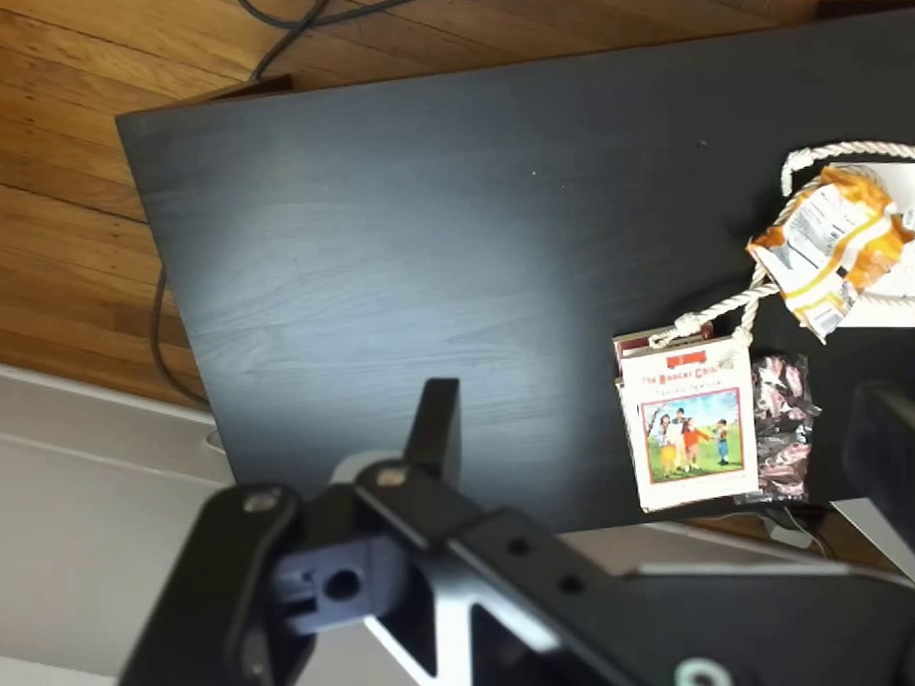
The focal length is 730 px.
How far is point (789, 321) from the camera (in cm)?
78.9
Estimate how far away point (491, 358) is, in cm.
80.0
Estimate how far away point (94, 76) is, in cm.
117.3
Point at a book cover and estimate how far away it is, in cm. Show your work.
Location: (688, 383)
Edges: (629, 434), (751, 413)
Apparent span = √((751 - 629)² + (434 - 413)²) = 124 px
Physical span ≈ 13.2 cm
Distance = focal length × physical span / apparent span = 730 × 13.2 / 124 = 77.7 cm
